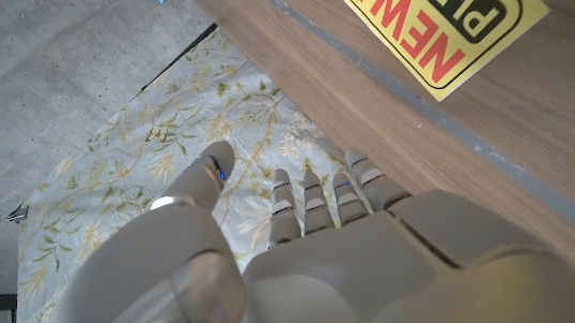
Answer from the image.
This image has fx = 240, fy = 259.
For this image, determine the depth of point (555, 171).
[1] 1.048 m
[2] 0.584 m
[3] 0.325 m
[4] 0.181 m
4
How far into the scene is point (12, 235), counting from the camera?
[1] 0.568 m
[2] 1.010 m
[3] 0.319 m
2
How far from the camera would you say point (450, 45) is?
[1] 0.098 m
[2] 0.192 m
2
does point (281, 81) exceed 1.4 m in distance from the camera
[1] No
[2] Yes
1
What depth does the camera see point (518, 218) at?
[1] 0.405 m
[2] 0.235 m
2
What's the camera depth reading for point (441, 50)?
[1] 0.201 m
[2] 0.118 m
1
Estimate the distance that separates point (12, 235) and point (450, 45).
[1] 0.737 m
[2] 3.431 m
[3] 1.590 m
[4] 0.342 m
3
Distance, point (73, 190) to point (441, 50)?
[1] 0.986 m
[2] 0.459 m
1
